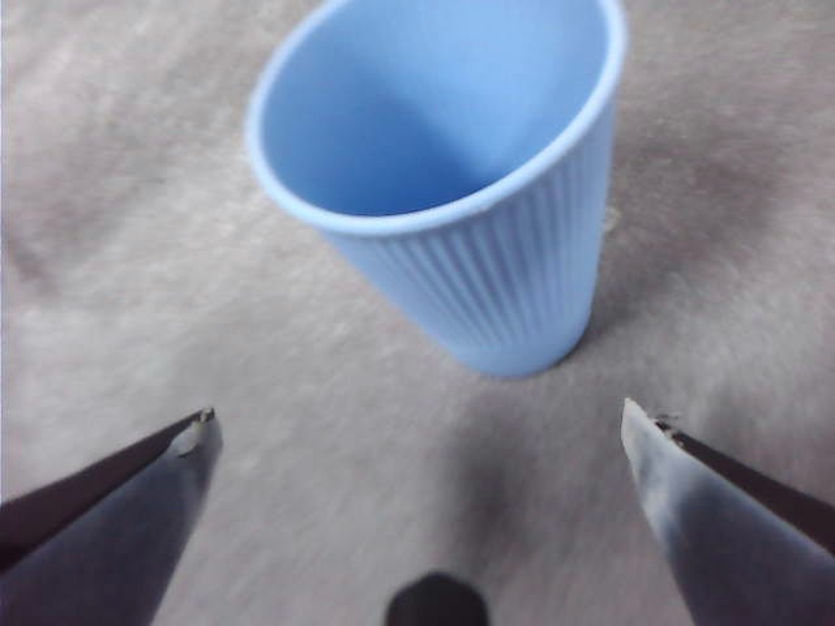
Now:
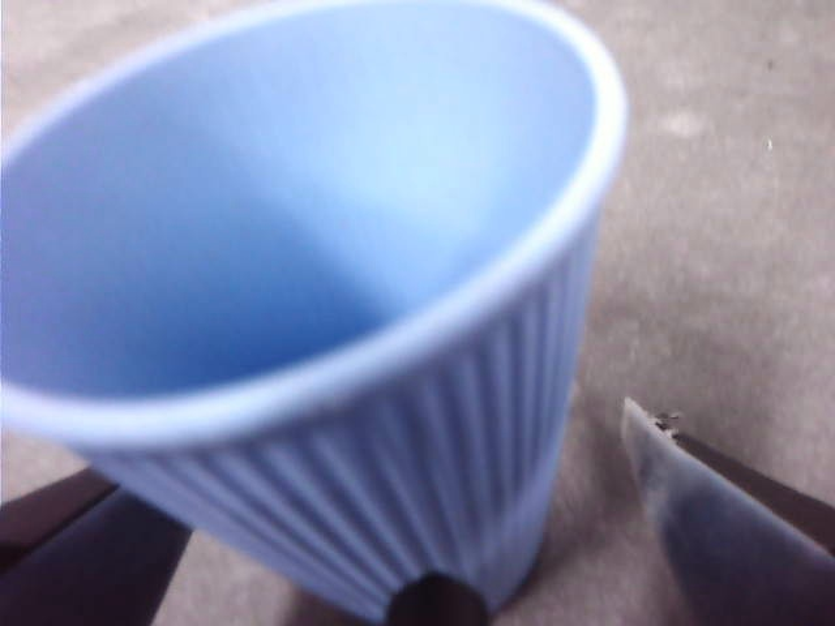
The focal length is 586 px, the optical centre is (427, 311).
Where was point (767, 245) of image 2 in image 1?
[785, 84]
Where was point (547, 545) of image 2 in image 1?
[594, 321]
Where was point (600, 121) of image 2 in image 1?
[612, 44]
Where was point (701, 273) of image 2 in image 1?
[726, 113]
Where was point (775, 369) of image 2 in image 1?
[776, 188]
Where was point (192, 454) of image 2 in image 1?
[420, 234]
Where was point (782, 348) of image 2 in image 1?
[784, 171]
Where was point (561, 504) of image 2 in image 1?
[605, 294]
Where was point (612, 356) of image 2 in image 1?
[648, 187]
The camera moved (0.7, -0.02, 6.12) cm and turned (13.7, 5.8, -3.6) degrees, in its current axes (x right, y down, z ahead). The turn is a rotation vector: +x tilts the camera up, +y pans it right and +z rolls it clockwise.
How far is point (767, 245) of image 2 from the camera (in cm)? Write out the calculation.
Match in image 1: (785, 84)
Lens distortion: small
With the camera's turn undone = (785, 84) rotated by (-13.7, -5.8, 3.6) degrees = (699, 260)
Parallax in x = 699 - 767 = -68 px
Pixels from centre = 699 - 427 = 272 px
Depth = (focal length * move right - pixels from centre * move ahead) / parallax = (586 * 0.7 - 272 * 6.12) / (-68) = (410.2 - 1664.64) / (-68) = -1254.44 / (-68) = 18.4 cm
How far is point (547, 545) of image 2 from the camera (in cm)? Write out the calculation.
Match in image 1: (594, 321)
Lens distortion: small
With the camera's turn undone = (594, 321) rotated by (-13.7, -5.8, 3.6) degrees = (530, 471)
Parallax in y = 471 - 545 = -74 px
Pixels from centre = 471 - 311 = 160 px
Depth = (focal length * move down - pixels from centre * move ahead) / parallax = (586 * (-0.02) - 160 * 6.12) / (-74) = (-11.72 - 979.2) / (-74) = -990.92 / (-74) = 13.4 cm
